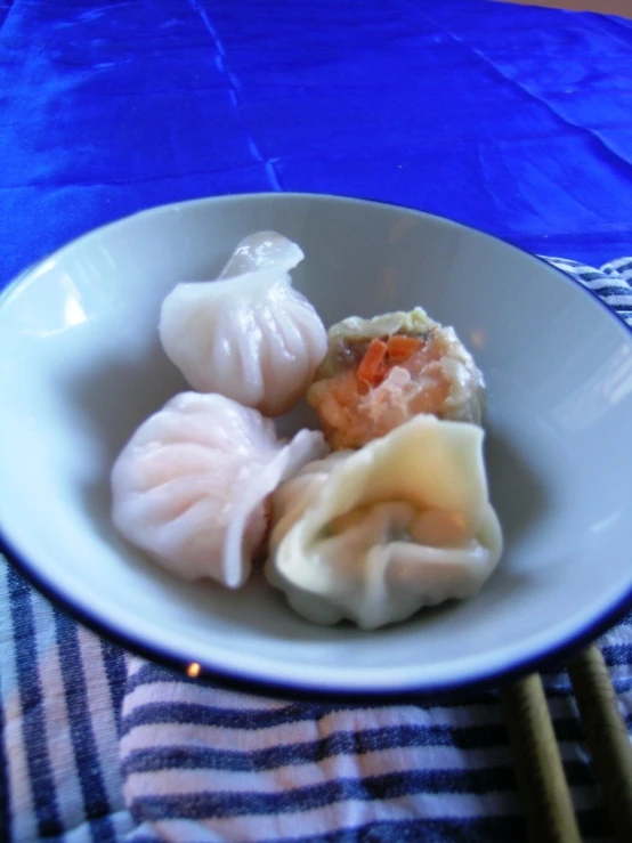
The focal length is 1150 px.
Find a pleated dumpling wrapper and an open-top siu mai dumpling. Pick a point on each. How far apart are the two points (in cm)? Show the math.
Pleated dumpling wrapper: pixel (387, 527), depth ≈ 24.9 cm
Open-top siu mai dumpling: pixel (391, 378), depth ≈ 28.7 cm
Gap across the image ≈ 3.4 cm
Depth gap = 28.7 - 24.9 = 3.8 cm
Distance = √(gap across the image² + depth gap²) = √(3.4² + 3.8²) = 5.1 cm
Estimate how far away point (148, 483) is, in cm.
25.1
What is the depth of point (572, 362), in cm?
28.1
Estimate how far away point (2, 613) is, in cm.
26.7
